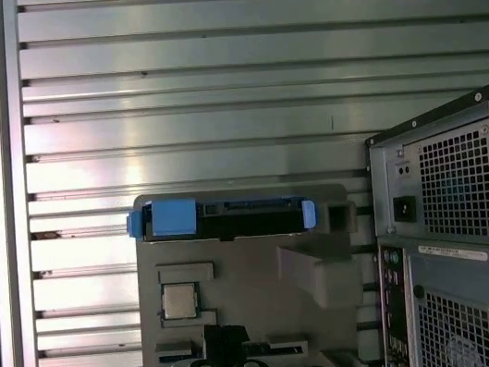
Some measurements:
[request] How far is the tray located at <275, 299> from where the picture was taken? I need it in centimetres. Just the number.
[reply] 36.8
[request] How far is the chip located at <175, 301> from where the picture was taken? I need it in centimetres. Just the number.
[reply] 35.7
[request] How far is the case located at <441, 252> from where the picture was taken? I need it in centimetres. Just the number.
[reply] 27.4
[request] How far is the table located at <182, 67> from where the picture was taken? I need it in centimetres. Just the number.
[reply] 38.7
